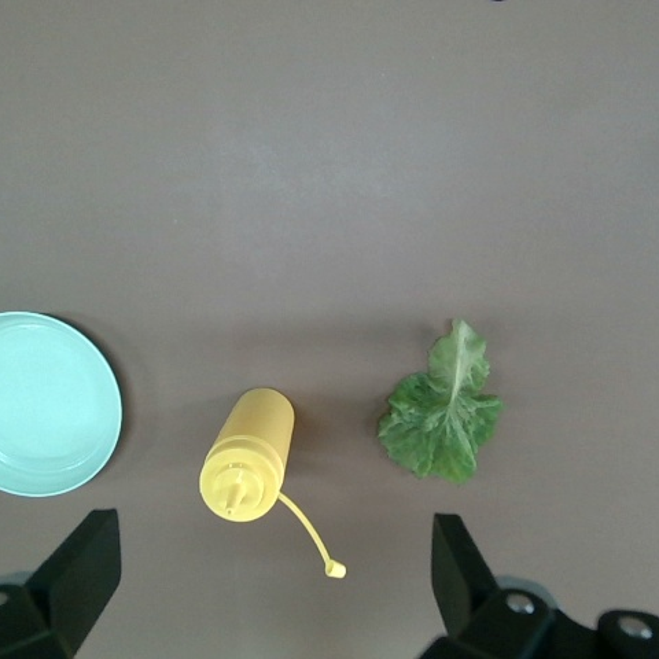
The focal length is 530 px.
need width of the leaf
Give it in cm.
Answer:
The width of the leaf is 10.6 cm.
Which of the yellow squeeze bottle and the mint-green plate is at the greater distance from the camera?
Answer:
Comparing the yellow squeeze bottle with the mint-green plate, the object at greater depth is the mint-green plate.
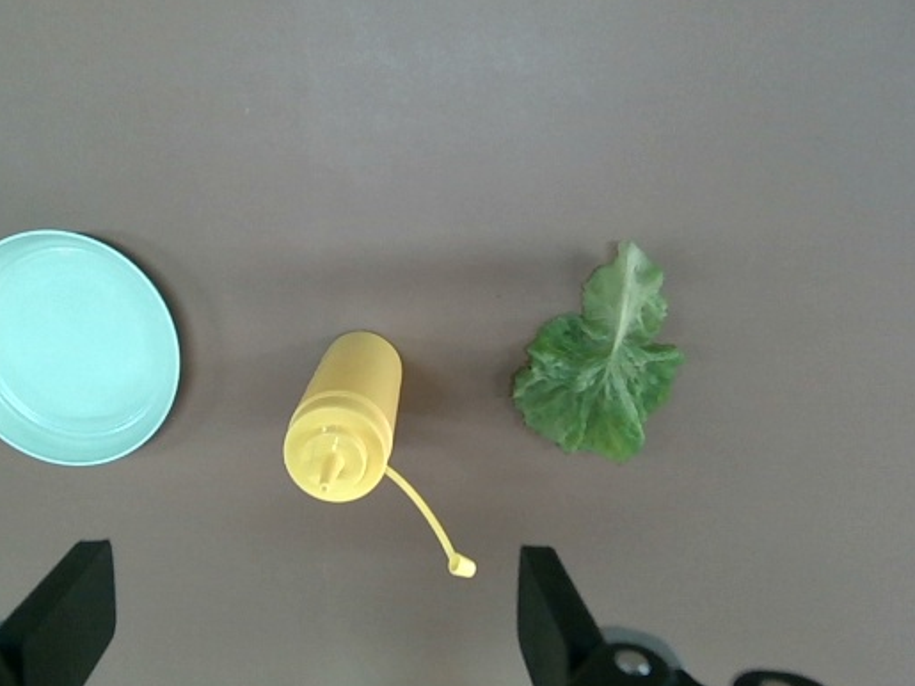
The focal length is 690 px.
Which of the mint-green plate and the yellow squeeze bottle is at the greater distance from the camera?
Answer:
Comparing the mint-green plate with the yellow squeeze bottle, the object at greater depth is the mint-green plate.
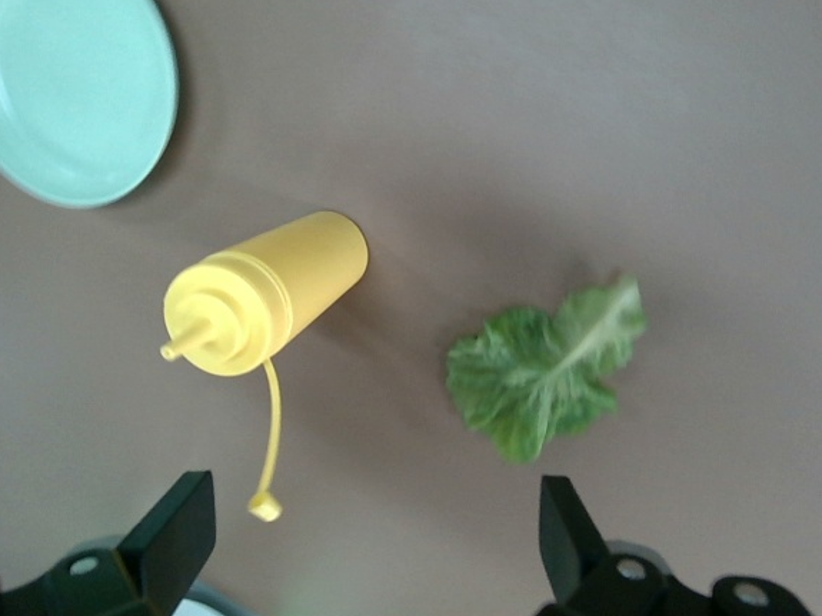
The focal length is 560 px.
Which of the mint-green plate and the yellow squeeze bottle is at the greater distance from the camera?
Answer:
Comparing the mint-green plate with the yellow squeeze bottle, the object at greater depth is the mint-green plate.
